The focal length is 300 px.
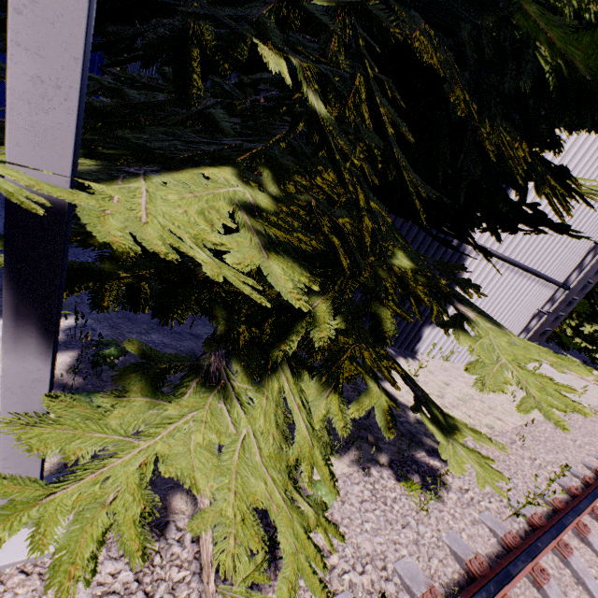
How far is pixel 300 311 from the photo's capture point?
2.20 metres

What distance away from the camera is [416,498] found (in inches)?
135

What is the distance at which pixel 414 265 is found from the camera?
2996 mm

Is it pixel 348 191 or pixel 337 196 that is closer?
pixel 348 191

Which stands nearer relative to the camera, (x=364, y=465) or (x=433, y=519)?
(x=433, y=519)

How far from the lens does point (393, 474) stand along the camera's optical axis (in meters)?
3.68

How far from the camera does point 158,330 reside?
425cm

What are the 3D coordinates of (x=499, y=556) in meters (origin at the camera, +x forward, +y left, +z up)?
(3.14, -2.11, -2.71)

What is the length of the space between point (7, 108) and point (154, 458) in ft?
4.93

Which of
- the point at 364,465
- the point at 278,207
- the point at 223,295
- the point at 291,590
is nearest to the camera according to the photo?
the point at 291,590

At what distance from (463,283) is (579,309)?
1097 cm

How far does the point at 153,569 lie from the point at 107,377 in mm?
1916

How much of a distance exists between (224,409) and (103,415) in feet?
2.10

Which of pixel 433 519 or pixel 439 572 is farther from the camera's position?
pixel 433 519

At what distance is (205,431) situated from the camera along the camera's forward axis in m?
1.72

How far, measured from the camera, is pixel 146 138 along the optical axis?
8.15ft

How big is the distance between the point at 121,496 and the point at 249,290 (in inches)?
42.1

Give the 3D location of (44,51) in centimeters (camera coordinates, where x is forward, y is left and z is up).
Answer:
(91, 77, 75)

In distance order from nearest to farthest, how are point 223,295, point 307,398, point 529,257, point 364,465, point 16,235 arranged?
point 16,235, point 223,295, point 307,398, point 364,465, point 529,257

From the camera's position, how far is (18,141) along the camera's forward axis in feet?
3.23

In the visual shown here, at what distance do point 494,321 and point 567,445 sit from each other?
228 inches

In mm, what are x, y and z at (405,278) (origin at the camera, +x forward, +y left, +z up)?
(2707, -960, 182)

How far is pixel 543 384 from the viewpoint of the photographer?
199 centimetres
